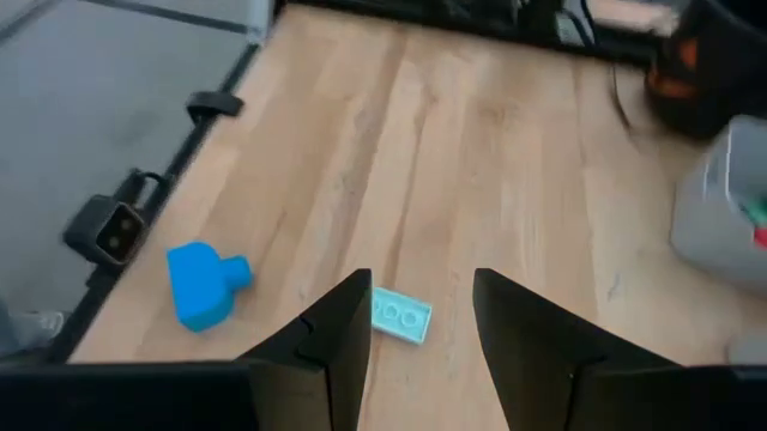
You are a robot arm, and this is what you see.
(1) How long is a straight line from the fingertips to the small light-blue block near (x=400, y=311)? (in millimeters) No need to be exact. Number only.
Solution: 223
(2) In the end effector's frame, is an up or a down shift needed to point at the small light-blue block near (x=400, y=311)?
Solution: down
